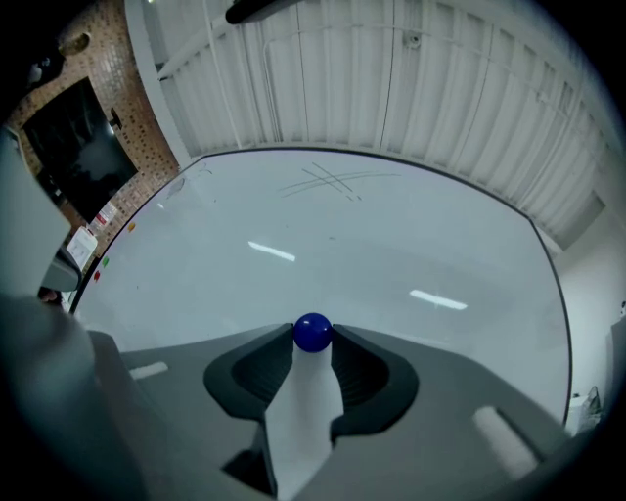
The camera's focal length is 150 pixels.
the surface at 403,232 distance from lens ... 0.168 m
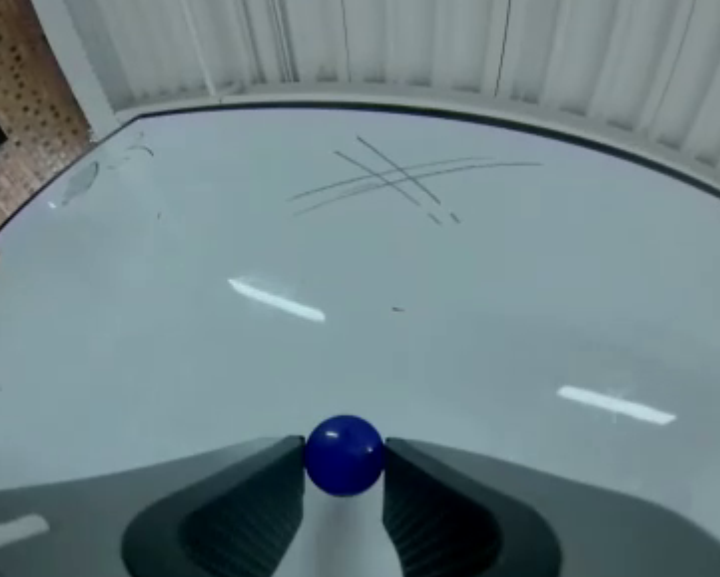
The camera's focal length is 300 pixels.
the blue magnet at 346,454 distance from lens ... 0.101 m
